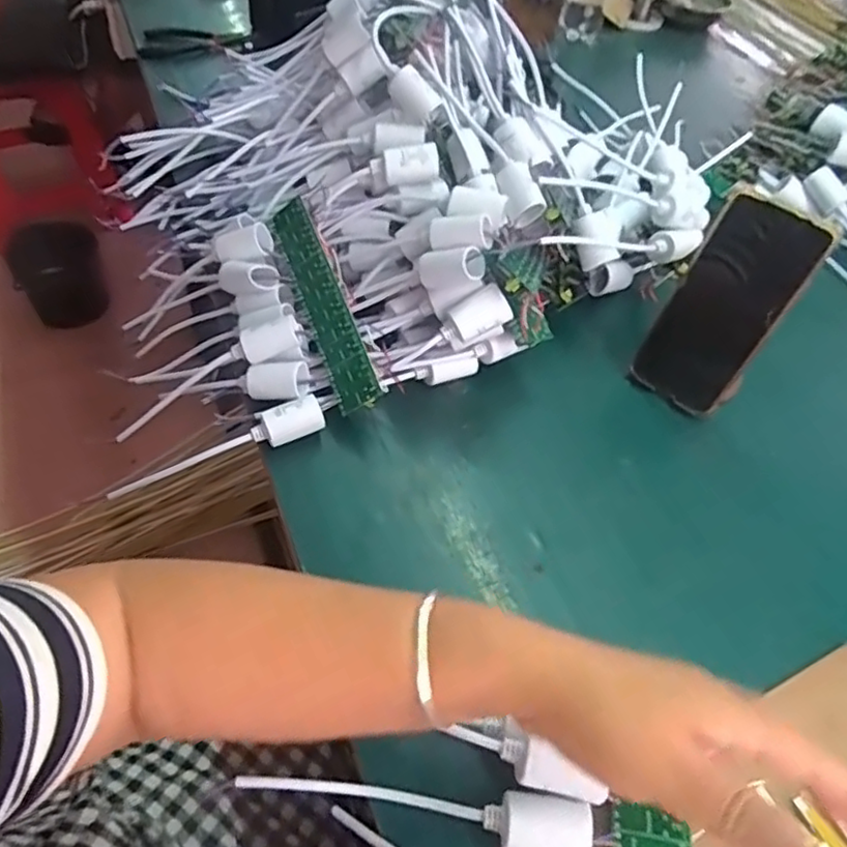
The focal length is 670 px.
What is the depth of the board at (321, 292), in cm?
56.0
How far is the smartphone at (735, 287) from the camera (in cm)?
52.6
